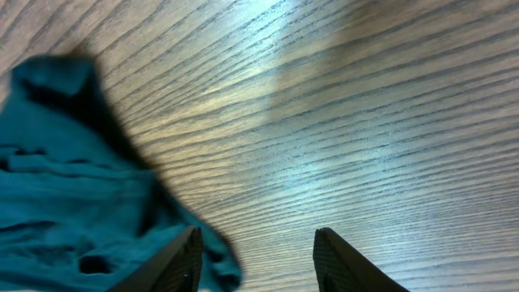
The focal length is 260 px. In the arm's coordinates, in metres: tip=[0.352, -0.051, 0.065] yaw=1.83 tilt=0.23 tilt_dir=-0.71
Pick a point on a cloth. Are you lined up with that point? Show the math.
Cloth: at (92, 215)
Where the gripper would land: (281, 140)
Error right in the picture ≈ -0.145 m
Error up in the picture ≈ -0.078 m
Picture right, in the arm's axes = (cos(yaw), sin(yaw)) = (cos(1.83), sin(1.83)) = (-0.256, 0.967)
Picture up, in the arm's axes = (-sin(yaw), cos(yaw)) = (-0.967, -0.256)
Move = error right × picture right + error up × picture up = -0.145 × (-0.256, 0.967) + (-0.078) × (-0.967, -0.256) = (0.113, -0.120) m
Target = tip + move = (0.352, -0.051) + (0.113, -0.120) = (0.465, -0.171) m
Distance to move = √(0.113² + (-0.120)²) = 0.165 m
Lined up (within 0.02 m)? 0.165 ≥ 0.02, so no
